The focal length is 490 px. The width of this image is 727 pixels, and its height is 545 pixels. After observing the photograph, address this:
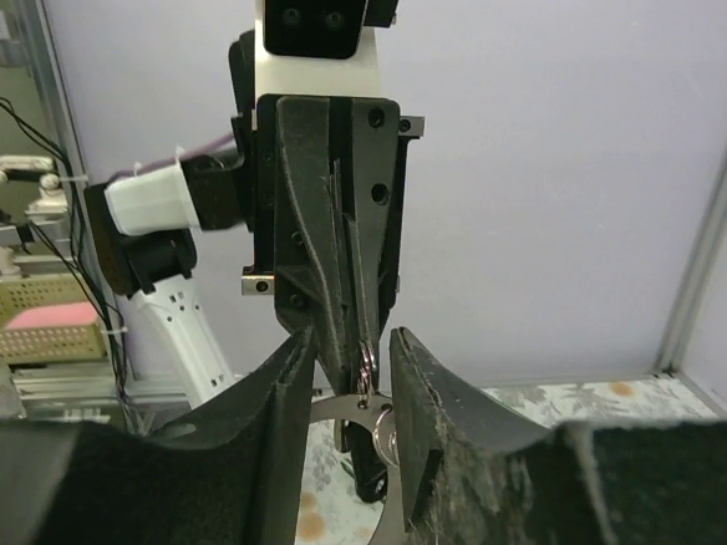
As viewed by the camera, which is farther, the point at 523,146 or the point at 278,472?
the point at 523,146

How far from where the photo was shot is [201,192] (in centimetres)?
35.1

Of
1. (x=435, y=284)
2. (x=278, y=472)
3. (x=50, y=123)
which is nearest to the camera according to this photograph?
(x=278, y=472)

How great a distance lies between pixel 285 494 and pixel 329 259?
0.108 meters

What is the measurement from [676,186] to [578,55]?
286 millimetres

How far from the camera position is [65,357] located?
35.88 inches

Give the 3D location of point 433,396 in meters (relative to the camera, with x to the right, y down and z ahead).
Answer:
(0.013, 0.023, 0.090)

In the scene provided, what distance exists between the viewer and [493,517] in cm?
5.1

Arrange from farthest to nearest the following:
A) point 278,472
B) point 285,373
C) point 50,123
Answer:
point 50,123 > point 285,373 > point 278,472

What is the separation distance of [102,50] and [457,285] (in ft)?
2.099

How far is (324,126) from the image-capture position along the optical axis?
203 millimetres

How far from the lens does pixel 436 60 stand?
2.256 ft

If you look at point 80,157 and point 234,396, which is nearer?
point 234,396

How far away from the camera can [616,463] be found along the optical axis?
0.107ft

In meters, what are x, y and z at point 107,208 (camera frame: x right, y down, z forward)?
(-0.258, -0.065, 0.485)

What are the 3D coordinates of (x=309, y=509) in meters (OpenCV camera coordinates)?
(-0.071, 0.312, 0.634)

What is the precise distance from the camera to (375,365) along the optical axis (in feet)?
0.553

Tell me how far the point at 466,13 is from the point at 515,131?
18.4 centimetres

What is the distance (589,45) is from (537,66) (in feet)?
0.254

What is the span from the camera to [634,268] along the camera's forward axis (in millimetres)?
864

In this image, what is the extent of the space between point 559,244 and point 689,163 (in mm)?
235

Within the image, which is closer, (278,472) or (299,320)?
(278,472)

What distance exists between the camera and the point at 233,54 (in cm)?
30.2
